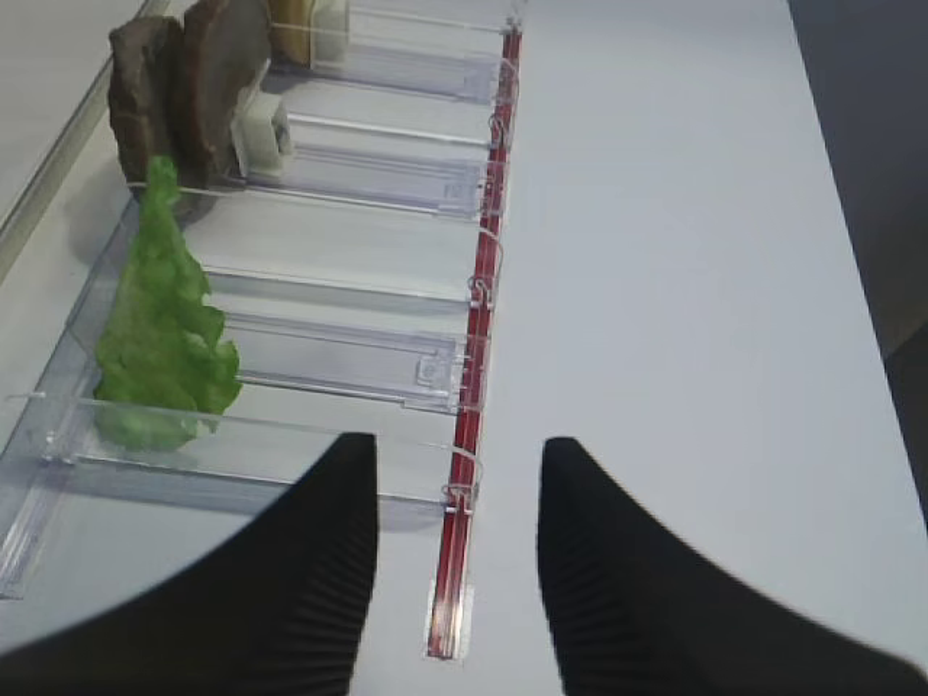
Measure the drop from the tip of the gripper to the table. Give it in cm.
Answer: I'd estimate 16.9 centimetres.
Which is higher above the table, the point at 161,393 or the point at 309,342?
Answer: The point at 161,393 is higher.
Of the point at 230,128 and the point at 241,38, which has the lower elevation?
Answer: It's the point at 230,128.
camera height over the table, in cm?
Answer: It's 28.5 centimetres up.
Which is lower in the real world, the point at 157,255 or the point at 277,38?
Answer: It's the point at 277,38.
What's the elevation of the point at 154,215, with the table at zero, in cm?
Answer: It's 9.5 centimetres up.
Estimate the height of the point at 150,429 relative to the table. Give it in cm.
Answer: It's 2.0 centimetres up.
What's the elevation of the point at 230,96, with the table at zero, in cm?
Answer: Its height is 5.7 centimetres.
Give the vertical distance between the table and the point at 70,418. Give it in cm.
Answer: Its height is 0.0 centimetres.
